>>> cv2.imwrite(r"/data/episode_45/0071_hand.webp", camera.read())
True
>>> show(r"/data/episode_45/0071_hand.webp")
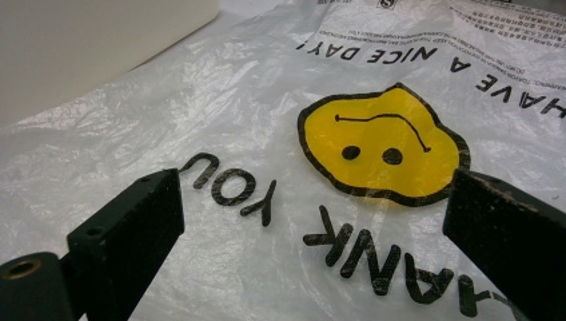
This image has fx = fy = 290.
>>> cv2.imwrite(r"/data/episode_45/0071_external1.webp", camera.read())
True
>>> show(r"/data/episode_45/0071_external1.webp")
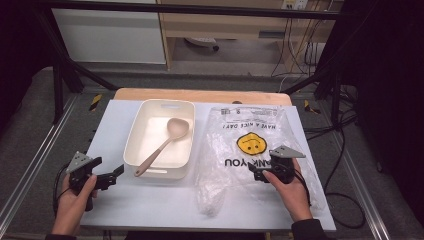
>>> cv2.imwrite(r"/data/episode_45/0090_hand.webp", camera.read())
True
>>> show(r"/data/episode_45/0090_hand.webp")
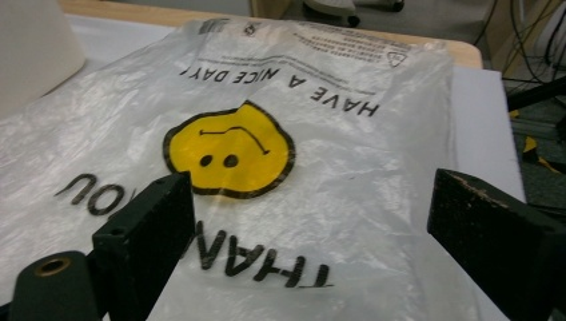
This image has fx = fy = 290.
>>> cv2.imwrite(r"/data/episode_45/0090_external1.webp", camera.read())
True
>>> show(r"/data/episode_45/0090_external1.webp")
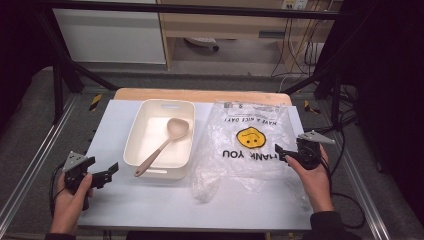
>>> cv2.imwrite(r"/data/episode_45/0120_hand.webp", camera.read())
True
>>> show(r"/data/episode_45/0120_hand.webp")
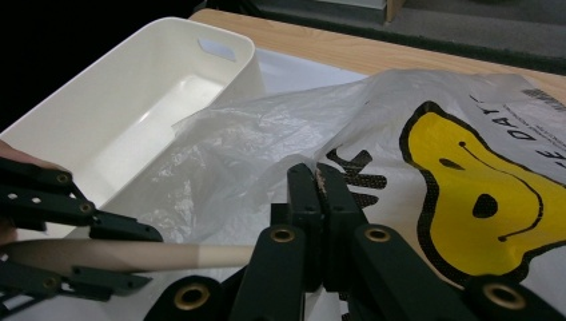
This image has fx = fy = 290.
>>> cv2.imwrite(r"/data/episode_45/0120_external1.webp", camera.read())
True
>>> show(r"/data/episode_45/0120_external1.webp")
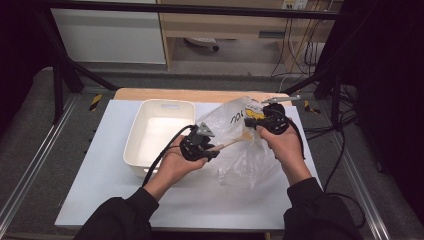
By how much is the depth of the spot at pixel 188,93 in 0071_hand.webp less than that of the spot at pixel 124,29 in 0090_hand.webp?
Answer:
160 mm
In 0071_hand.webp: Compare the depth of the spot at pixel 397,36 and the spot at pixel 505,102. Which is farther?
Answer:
The spot at pixel 397,36
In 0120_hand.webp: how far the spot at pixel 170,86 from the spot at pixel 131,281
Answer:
344 mm
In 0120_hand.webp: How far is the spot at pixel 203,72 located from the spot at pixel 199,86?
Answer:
21 mm
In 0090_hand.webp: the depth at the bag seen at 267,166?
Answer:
219 mm
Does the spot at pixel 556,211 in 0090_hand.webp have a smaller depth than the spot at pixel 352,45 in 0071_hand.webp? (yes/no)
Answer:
No
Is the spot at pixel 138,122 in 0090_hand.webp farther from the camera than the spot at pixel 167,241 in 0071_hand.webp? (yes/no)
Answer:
Yes
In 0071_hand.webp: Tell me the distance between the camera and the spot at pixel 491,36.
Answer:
220 mm
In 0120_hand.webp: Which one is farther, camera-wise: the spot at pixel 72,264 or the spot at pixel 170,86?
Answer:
The spot at pixel 170,86
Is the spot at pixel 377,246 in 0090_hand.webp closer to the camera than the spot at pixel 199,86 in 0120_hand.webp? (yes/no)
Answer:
Yes
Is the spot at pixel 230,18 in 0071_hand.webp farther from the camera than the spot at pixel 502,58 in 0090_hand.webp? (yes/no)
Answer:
No
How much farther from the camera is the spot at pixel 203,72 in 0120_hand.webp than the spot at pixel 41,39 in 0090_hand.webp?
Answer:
150 mm
